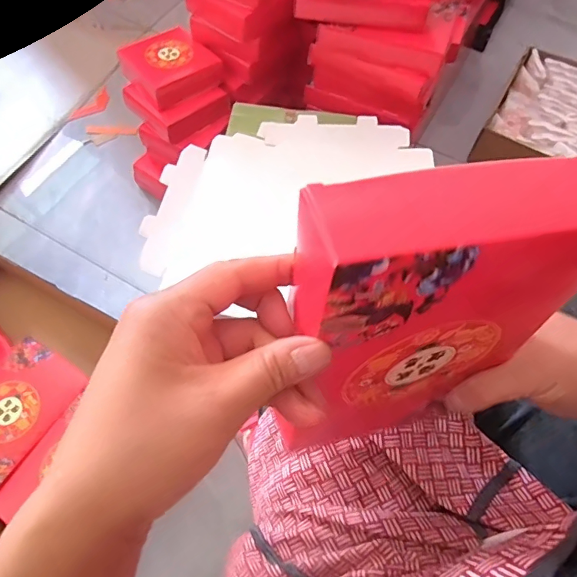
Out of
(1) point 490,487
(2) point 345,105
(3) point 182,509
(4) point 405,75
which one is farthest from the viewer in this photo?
(2) point 345,105

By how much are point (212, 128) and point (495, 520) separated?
72.2 cm

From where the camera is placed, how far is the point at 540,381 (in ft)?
0.880

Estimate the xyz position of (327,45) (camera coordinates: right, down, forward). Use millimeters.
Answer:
(62, -394, 760)

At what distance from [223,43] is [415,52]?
322 millimetres

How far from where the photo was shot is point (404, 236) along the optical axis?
6.53 inches

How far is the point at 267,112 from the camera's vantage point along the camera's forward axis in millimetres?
804

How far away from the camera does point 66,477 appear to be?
0.158 m

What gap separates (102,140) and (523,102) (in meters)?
0.954

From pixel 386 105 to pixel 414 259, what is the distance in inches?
28.82

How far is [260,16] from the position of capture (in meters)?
0.737

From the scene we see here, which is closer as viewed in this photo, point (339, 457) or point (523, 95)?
point (339, 457)

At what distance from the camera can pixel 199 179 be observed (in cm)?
73.1

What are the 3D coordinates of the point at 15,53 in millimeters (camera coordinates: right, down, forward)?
(-681, -585, 1170)

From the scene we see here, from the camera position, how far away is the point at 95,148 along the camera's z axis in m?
1.051

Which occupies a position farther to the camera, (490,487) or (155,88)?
(155,88)

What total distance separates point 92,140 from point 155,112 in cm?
34.8

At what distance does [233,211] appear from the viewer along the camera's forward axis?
2.372 feet

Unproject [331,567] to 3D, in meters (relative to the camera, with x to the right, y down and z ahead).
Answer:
(0.030, 0.191, 0.322)

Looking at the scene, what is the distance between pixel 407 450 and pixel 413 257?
229 millimetres

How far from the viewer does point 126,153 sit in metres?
1.032

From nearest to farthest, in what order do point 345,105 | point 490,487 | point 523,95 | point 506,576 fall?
point 506,576 < point 490,487 < point 345,105 < point 523,95

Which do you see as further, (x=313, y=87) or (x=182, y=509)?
(x=313, y=87)
